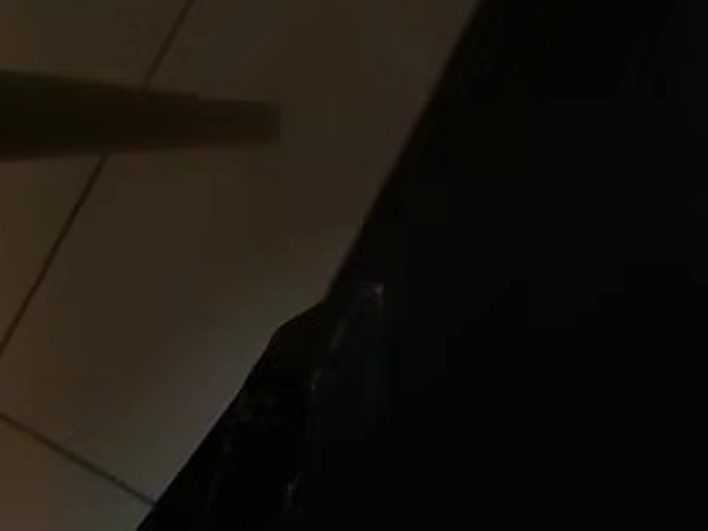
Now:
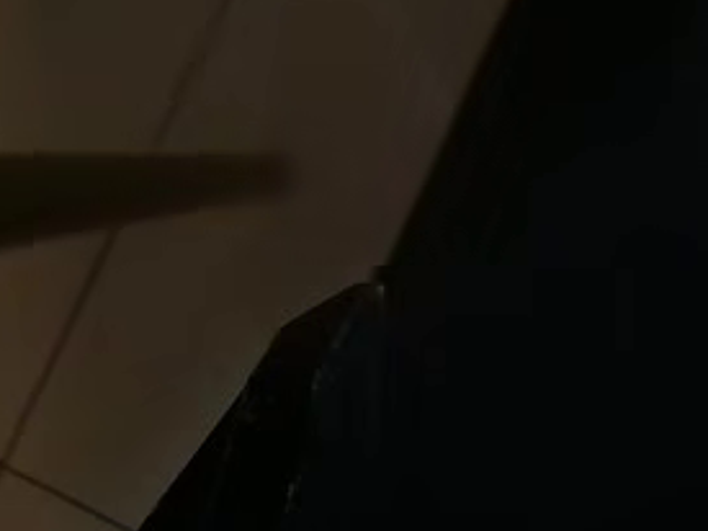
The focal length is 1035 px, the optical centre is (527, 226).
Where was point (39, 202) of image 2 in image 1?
[19, 119]
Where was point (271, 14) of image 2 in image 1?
out of view
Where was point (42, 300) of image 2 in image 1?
[21, 239]
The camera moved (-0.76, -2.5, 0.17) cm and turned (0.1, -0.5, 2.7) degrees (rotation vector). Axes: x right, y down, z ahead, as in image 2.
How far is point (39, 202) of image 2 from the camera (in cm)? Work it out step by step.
Match in image 1: (19, 119)
Lens distortion: small
With the camera's turn undone = (19, 119) rotated by (-0.1, 0.5, -2.7) degrees = (26, 145)
Shift in y = 145 − 202 = -57 px
Pixels from centre = 145 − 226 = -81 px
Depth = (focal length × move down − pixels from centre × move ahead) / shift = (1035 × (-2.5) − (-81) × 0.17) / (-57) = (-2587.5 − (-13.77)) / (-57) = -2573.73 / (-57) = 45.2 cm
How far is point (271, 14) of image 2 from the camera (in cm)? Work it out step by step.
Match in image 1: out of view, so can't triangulate
Estimated depth ≈ 75.1 cm
